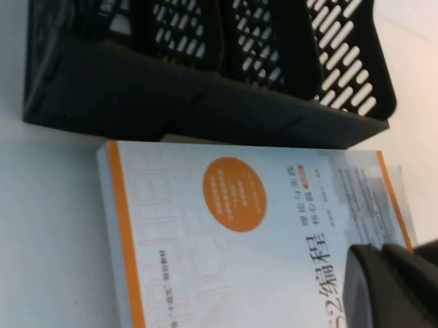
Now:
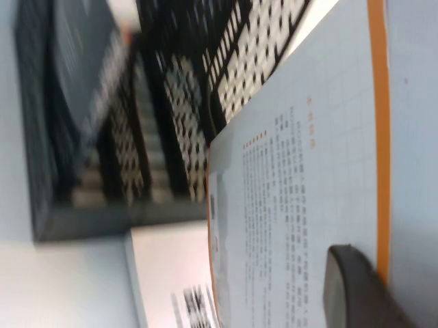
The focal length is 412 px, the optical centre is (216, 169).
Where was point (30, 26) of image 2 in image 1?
out of view
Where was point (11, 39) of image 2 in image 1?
out of view
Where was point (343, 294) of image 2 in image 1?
on the gripper
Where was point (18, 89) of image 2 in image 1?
out of view
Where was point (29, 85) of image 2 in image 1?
out of view
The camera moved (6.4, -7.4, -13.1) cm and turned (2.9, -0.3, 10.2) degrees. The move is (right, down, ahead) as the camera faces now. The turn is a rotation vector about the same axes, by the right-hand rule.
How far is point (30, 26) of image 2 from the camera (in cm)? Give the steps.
Same point in image 1: out of view, so can't triangulate
Depth by eye ≈ 42.5 cm
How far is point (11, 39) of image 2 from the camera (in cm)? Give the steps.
Same point in image 1: out of view, so can't triangulate
Depth by eye ≈ 51.8 cm
